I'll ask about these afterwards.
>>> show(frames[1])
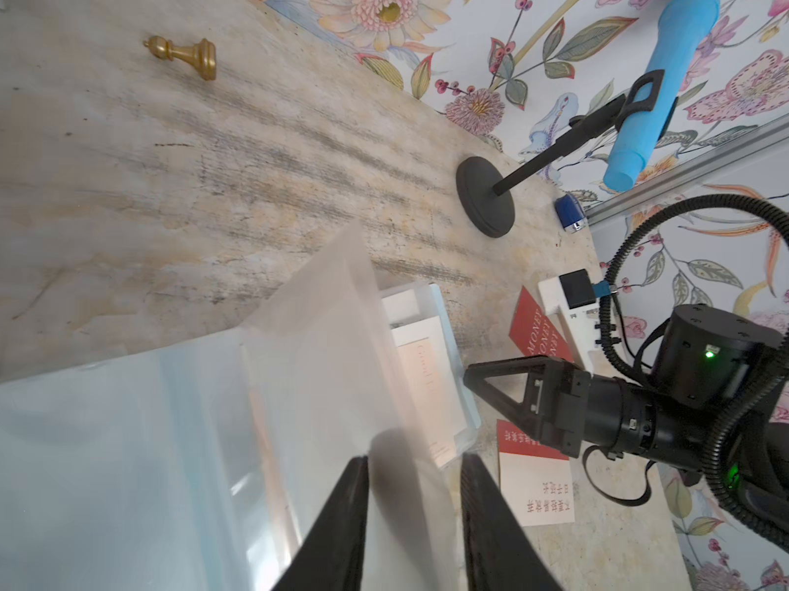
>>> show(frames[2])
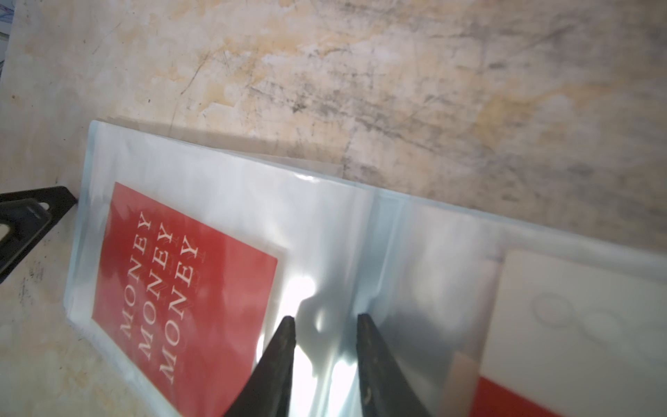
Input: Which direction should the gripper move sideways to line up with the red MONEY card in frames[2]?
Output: left
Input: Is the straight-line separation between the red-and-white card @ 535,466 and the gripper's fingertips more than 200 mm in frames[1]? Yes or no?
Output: yes
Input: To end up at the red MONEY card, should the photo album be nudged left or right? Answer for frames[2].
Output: left
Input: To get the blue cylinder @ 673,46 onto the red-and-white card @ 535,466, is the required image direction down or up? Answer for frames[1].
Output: down
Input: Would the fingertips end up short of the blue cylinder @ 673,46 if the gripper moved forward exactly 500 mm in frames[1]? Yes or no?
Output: no
